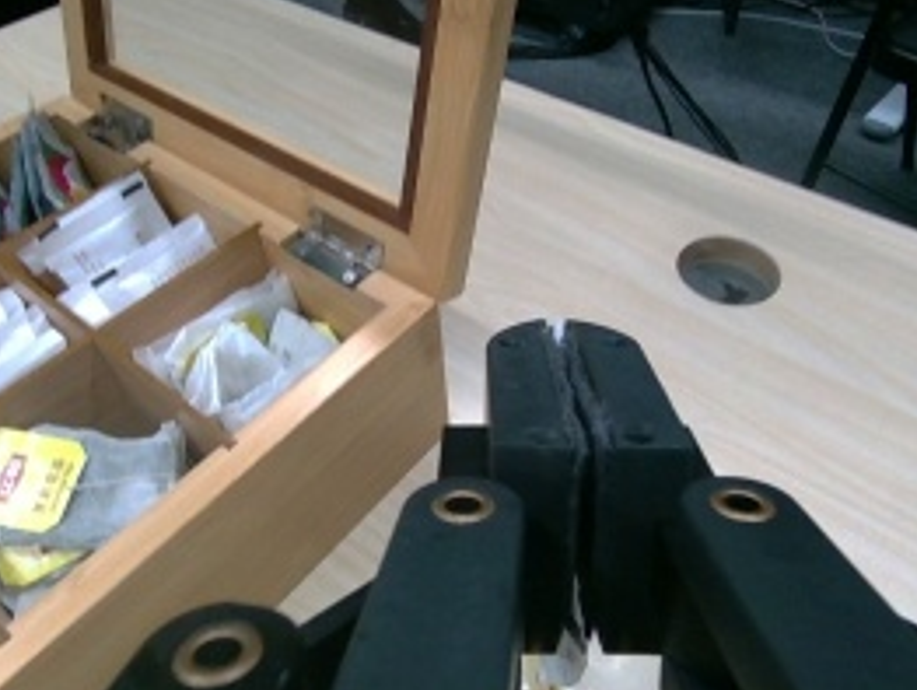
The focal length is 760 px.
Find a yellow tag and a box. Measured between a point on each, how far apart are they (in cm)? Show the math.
Yellow tag: pixel (22, 471), depth ≈ 22.6 cm
Box: pixel (334, 201), depth ≈ 27.3 cm
Gap in the image plane ≈ 12.2 cm
Depth gap = 27.3 - 22.6 = 4.7 cm
Total distance = √(gap in the image plane² + depth gap²) = √(12.2² + 4.7²) = 13.1 cm
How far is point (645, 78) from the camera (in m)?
1.72
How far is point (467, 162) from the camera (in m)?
0.23
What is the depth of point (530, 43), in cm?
180.8
